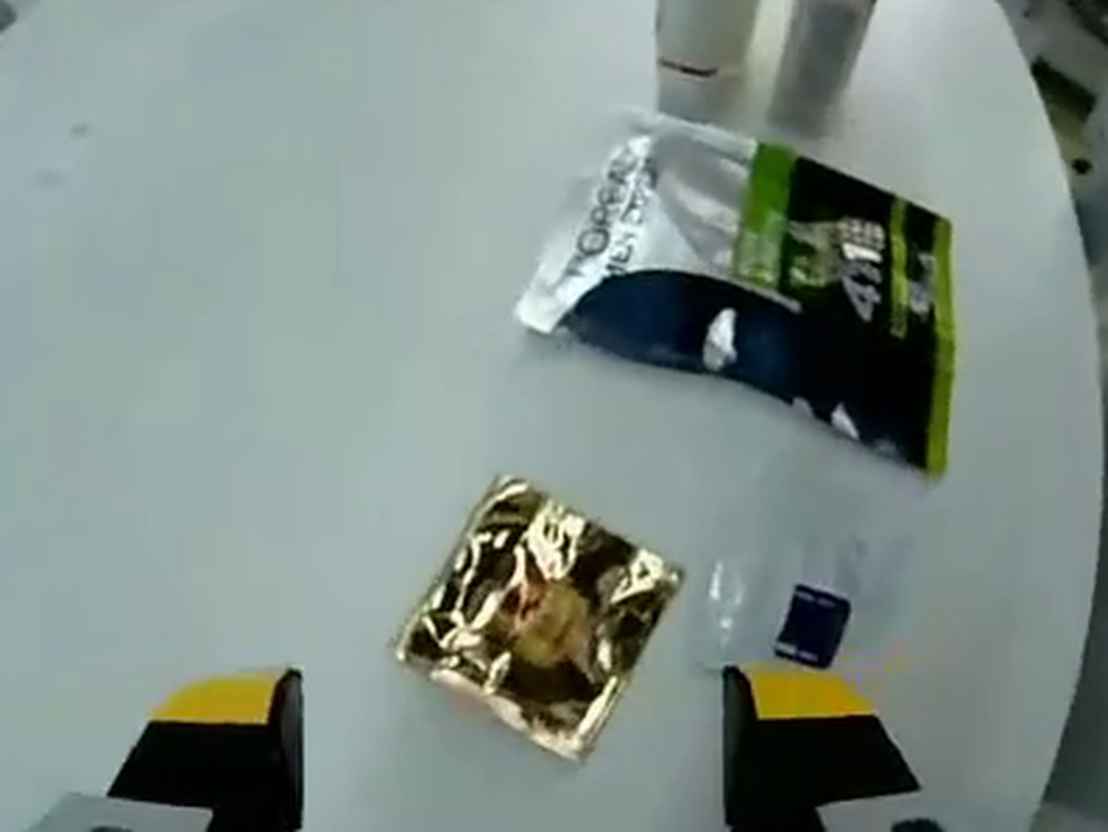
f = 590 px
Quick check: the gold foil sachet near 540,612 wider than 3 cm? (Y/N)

Y

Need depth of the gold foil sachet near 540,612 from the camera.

Somewhere near 16.3 cm.

